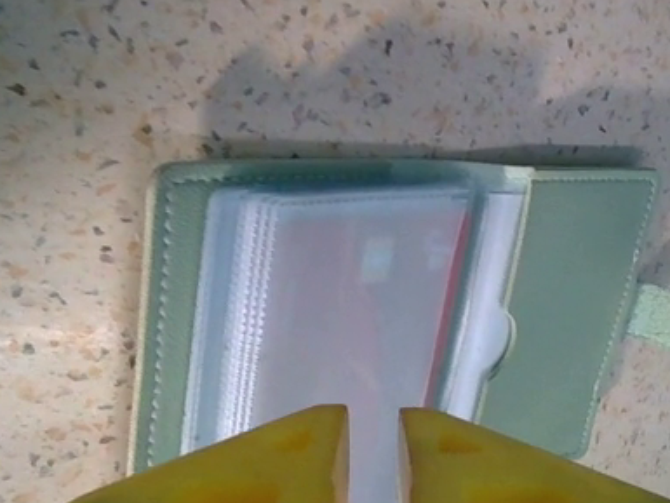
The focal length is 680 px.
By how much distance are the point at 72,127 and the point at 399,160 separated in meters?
0.073

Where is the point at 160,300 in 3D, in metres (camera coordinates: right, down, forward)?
(-0.034, 0.009, 0.135)

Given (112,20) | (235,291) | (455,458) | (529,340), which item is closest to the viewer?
(455,458)

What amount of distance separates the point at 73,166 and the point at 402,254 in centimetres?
7.3

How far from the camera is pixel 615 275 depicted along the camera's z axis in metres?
0.212

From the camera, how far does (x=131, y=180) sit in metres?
0.132

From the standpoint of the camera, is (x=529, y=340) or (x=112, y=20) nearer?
(x=112, y=20)

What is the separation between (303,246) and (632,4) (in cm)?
12.2

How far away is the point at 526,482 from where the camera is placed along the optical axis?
7.1cm

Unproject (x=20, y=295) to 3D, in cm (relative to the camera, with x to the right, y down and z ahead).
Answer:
(-5.8, 0.8, 12.9)

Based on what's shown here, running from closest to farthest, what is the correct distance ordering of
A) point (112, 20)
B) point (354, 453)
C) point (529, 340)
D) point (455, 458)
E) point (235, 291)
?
1. point (455, 458)
2. point (112, 20)
3. point (235, 291)
4. point (354, 453)
5. point (529, 340)

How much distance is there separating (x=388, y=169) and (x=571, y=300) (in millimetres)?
83

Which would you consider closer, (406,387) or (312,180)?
(312,180)

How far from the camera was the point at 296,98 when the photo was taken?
0.467 ft

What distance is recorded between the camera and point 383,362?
0.167 meters

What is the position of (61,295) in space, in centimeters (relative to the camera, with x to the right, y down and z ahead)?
(-5.2, 0.8, 13.3)

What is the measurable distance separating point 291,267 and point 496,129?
2.77 inches

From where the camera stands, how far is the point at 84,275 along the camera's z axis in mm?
134

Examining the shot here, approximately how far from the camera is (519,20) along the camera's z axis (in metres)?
0.165

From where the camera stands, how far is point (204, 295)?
0.137 m

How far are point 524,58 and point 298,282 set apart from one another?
0.084 meters

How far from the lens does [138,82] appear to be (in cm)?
12.5

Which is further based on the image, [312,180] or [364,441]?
[364,441]
